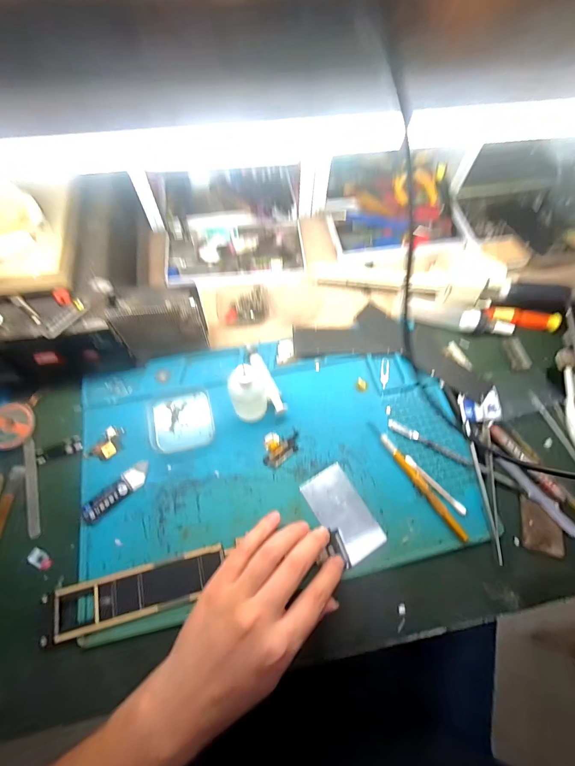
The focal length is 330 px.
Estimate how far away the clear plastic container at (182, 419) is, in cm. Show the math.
Opposite edges: (151, 430), (213, 417)
Actual size ≈ 6.5 cm
Size in pixels = sqrt((213 - 151)^2 + (430 - 417)^2) = 63 px
Distance from the camera = focal length * actual size / size in pixels = 330 * 6.5 / 63 = 34.0 cm
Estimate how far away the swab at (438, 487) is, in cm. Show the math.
Opposite edges: (405, 457), (466, 514)
Actual size ≈ 8.1 cm
Size in pixels = sqrt((466 - 405)^2 + (514 - 457)^2) = 83 px
Distance from the camera = focal length * actual size / size in pixels = 330 * 8.1 / 83 = 32.2 cm
